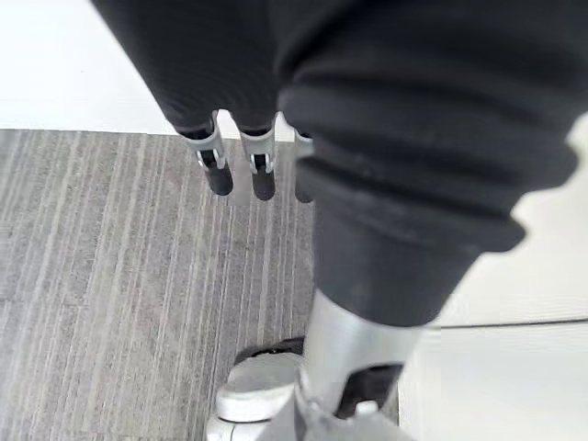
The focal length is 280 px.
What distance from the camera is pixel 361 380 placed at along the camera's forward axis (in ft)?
0.344

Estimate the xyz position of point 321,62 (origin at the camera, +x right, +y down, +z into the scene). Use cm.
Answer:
(0.4, -3.6, 6.3)

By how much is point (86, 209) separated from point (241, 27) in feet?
2.432

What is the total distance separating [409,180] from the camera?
0.063 meters

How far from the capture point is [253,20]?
2.56 inches

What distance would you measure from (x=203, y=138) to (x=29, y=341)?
2.384ft

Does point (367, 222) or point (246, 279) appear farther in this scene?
point (246, 279)

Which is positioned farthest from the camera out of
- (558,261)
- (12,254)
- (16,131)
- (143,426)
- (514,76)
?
(16,131)

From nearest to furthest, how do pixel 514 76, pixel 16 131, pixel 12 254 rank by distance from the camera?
pixel 514 76 → pixel 12 254 → pixel 16 131

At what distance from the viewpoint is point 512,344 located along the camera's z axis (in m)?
0.242

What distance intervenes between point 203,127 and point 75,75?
0.611 metres

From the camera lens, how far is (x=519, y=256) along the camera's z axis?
0.242 metres

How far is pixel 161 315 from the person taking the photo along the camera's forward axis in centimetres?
58.1

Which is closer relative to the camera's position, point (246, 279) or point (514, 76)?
point (514, 76)

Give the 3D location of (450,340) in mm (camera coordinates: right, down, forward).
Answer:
(186, 147, 352)

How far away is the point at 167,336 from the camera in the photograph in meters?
0.571

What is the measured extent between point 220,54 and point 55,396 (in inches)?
29.82

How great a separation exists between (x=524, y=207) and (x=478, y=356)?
0.160m

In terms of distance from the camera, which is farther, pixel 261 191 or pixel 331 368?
pixel 261 191

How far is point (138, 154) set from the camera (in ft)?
2.210

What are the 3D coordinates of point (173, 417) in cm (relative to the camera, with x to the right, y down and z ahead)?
(-24.9, 37.2, 53.3)

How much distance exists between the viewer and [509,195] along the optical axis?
6.5 cm

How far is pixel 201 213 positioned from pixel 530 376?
606 millimetres
